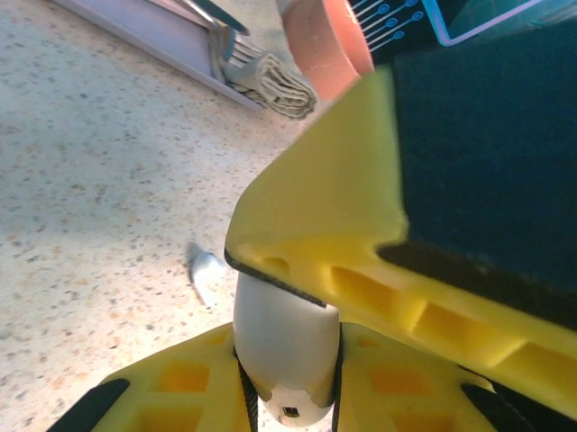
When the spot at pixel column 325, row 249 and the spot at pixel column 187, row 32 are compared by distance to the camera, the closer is the spot at pixel column 325, row 249.
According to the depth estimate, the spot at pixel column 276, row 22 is 32.9 centimetres from the camera.
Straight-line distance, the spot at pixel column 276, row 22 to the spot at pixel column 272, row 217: 33.0 centimetres.
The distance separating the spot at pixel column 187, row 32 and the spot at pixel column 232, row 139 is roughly 8.3 centimetres.
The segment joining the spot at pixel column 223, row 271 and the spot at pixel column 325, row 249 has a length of 18.8 centimetres.
